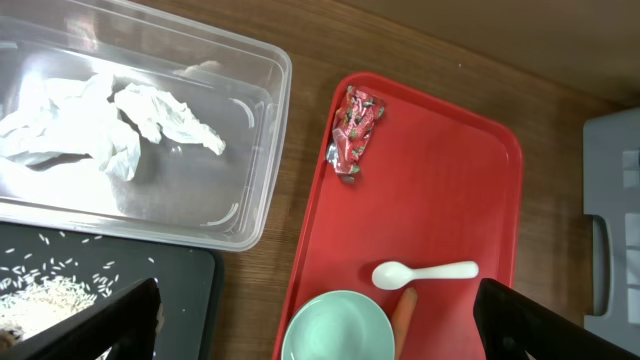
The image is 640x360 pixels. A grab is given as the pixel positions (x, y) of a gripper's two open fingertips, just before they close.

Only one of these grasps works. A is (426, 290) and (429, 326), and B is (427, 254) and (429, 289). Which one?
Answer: B

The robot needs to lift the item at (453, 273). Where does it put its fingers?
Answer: [[424, 259], [425, 286]]

